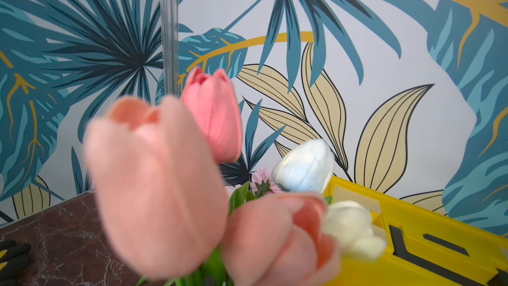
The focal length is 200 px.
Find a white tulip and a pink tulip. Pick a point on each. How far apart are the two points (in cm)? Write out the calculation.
White tulip: pixel (303, 171), depth ≈ 12.5 cm
Pink tulip: pixel (207, 94), depth ≈ 9.3 cm
Difference across the image ≈ 6.6 cm
Depth difference = 12.5 − 9.3 = 3.2 cm
Straight-line distance = √(difference across the image² + depth difference²) = √(6.6² + 3.2²) = 7.3 cm
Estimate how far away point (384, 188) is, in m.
0.384
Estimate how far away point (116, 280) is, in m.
0.344
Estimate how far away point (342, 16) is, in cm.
33.7
